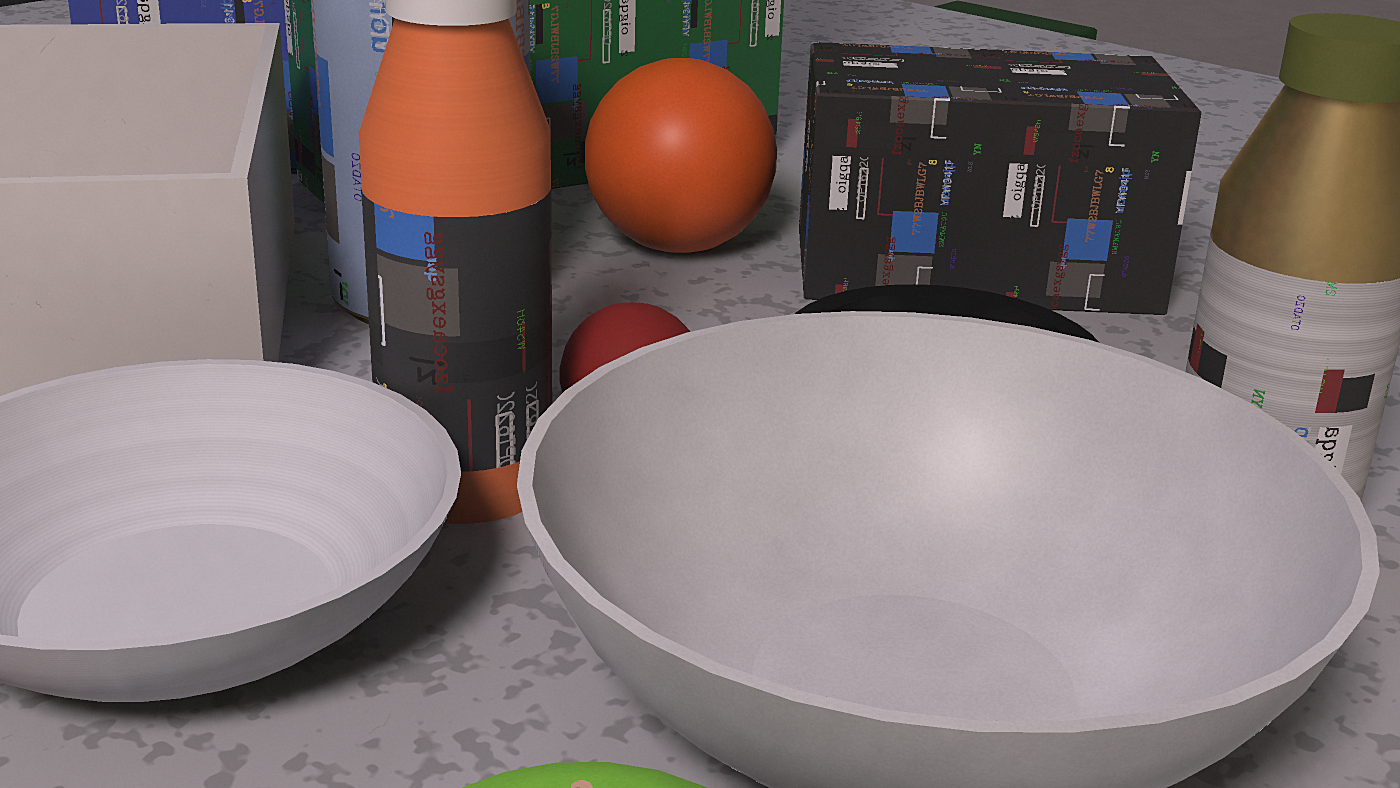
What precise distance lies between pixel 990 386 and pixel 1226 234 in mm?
66

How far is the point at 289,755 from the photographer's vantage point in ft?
1.079

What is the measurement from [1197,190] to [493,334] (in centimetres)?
38.9

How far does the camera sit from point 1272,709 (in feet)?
0.902

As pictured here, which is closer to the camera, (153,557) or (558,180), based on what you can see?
(153,557)

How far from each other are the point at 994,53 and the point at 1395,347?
0.752 feet

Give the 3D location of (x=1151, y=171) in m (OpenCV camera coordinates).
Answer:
(0.147, -0.072, 0.532)

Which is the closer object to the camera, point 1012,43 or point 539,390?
point 539,390

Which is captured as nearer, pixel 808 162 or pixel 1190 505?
pixel 1190 505

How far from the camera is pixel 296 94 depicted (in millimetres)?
626

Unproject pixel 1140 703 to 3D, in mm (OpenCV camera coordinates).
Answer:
(92, 65, 342)

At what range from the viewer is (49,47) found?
1.838ft

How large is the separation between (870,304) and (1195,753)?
0.797ft

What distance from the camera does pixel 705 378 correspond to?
390 millimetres

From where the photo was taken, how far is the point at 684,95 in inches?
21.72

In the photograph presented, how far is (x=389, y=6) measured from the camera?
37.2 cm

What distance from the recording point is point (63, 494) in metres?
0.393
